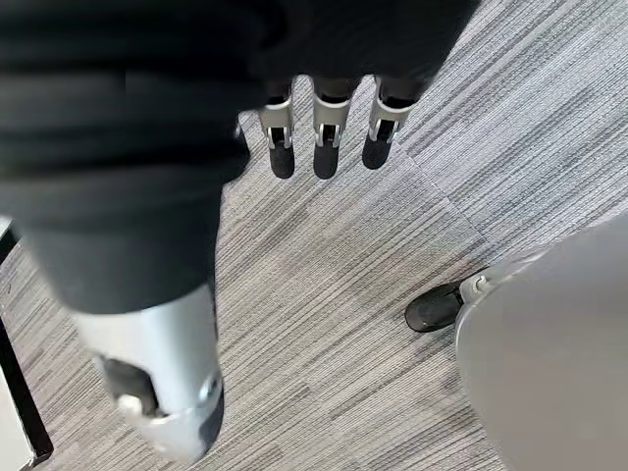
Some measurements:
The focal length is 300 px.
Which one is closer to the lens, point column 234, row 449 or point column 14, row 333, in this image?
1) point column 14, row 333
2) point column 234, row 449
2
Which one is closer to the lens, point column 501, row 39 or point column 48, row 430, in this image?
1) point column 48, row 430
2) point column 501, row 39
2
How far would I have to move to get from point column 48, row 430 to point column 234, row 449 in a straight line?
1) 955 mm
2) 587 mm
2
If I'm looking through this camera, how far away is point column 335, row 284?
1) 1350 mm
2) 897 mm
3) 2030 mm
4) 596 mm
4
I need to know if point column 427, row 387 is closer than 1000 mm to the camera.
1) No
2) Yes
2
What's the range from the camera to point column 434, row 165?
1) 2824 mm
2) 549 mm
3) 1636 mm
4) 947 mm
2
